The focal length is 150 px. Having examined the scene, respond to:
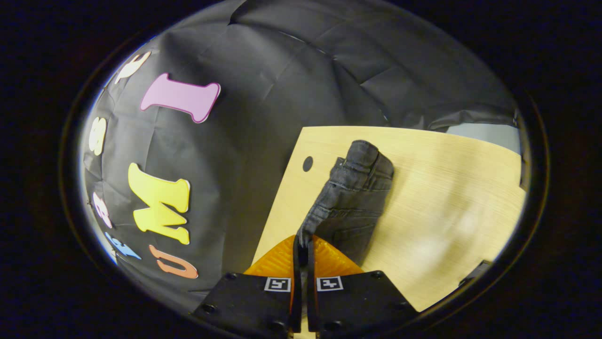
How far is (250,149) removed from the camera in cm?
50.3

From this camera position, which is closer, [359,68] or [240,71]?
[240,71]

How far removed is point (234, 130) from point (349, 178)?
0.446 meters

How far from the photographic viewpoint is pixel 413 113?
0.643 m

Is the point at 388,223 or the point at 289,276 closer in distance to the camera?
the point at 289,276

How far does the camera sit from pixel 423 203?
17.3 cm

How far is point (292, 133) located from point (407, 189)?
47.8cm

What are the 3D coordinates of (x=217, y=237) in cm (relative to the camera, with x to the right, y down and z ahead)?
(-35.5, 30.7, 51.3)

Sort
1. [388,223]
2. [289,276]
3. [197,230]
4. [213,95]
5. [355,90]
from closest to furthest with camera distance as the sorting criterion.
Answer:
[289,276] → [388,223] → [213,95] → [197,230] → [355,90]

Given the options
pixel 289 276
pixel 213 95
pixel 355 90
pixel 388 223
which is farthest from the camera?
pixel 355 90

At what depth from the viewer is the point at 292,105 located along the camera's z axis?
0.532 meters

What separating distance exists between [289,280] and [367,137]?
335mm

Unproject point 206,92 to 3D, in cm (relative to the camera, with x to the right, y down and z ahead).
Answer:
(-31.5, -30.5, 35.0)

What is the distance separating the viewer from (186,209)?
421 mm

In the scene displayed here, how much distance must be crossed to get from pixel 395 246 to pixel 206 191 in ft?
1.826

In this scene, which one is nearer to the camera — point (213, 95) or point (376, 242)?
point (376, 242)

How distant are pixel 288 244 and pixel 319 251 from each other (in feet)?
0.095

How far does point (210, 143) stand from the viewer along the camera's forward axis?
1.360ft

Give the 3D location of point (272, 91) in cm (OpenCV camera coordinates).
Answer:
(-11.1, -35.0, 47.6)

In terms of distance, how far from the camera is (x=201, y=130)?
385 mm

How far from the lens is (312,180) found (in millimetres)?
453

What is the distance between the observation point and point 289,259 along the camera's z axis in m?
0.092

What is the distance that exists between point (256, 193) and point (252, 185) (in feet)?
0.140
